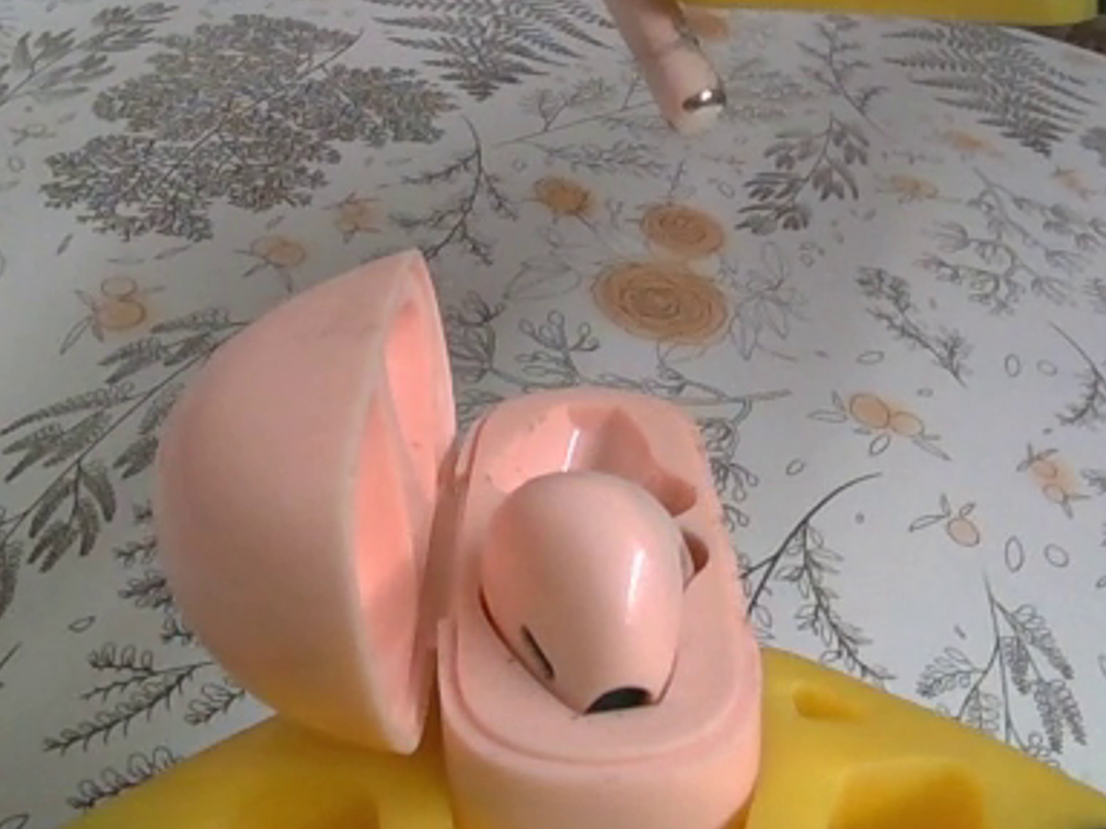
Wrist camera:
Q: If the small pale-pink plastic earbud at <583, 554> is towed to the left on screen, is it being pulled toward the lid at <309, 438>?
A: yes
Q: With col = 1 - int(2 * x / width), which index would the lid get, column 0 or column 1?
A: column 1
